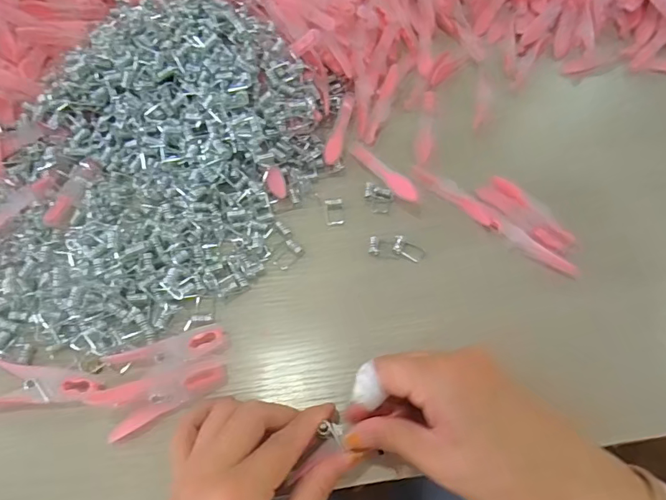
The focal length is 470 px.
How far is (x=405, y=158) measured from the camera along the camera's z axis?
39.3 cm

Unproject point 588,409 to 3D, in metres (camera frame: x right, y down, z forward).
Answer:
(0.261, 0.163, 0.476)

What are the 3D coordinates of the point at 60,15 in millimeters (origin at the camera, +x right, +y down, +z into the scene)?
(-259, -222, 442)

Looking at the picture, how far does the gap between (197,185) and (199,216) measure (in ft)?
0.088

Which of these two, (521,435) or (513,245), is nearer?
(521,435)

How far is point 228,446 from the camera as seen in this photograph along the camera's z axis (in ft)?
0.809

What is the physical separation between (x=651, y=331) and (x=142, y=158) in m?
0.504

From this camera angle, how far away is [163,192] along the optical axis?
373 mm

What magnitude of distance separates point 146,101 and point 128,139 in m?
0.035

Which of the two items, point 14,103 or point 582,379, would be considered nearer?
point 14,103

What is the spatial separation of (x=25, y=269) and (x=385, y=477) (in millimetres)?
292

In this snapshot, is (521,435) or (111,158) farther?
(111,158)

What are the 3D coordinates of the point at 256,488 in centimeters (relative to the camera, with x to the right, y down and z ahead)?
(-3.8, 11.7, 22.8)

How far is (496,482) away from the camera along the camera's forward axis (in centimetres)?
22.7

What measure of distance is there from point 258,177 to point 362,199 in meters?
0.085

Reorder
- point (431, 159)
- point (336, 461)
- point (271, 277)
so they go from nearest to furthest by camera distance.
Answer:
1. point (336, 461)
2. point (271, 277)
3. point (431, 159)

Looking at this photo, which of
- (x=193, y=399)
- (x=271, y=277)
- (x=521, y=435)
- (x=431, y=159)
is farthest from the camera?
(x=431, y=159)

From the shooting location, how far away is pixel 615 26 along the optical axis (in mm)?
463

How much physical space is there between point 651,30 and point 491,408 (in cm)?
42.7

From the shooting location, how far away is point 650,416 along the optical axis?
0.452 metres

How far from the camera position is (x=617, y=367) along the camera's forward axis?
1.561 feet

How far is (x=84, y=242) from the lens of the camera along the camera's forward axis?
346mm

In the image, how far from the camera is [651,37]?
44.5 cm
